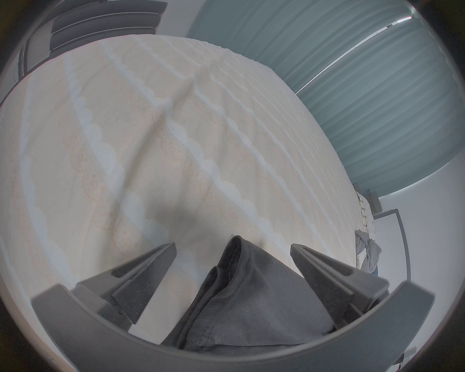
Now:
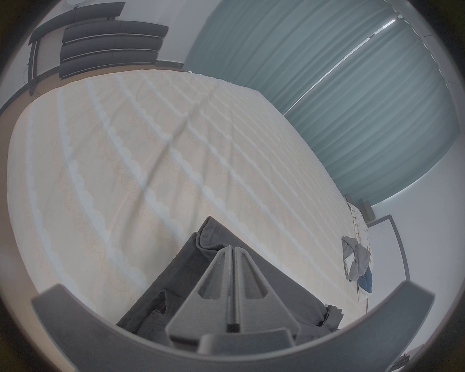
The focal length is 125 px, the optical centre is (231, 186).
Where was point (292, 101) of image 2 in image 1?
[305, 80]
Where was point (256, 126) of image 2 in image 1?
[276, 102]
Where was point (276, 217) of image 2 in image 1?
[309, 218]
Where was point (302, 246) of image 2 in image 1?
[329, 249]
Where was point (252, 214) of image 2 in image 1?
[287, 218]
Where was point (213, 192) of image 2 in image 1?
[239, 191]
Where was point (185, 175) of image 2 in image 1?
[194, 165]
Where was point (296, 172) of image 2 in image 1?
[319, 159]
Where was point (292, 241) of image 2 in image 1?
[322, 244]
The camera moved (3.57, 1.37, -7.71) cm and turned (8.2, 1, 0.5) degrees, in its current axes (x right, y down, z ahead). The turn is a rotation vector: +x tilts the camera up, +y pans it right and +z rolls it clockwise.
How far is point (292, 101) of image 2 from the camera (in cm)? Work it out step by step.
In image 1: (305, 80)
Lens distortion: too large to triangulate
Estimated depth ≈ 111.0 cm
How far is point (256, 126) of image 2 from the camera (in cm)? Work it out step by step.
In image 1: (276, 102)
Lens distortion: too large to triangulate
Estimated depth ≈ 45.4 cm
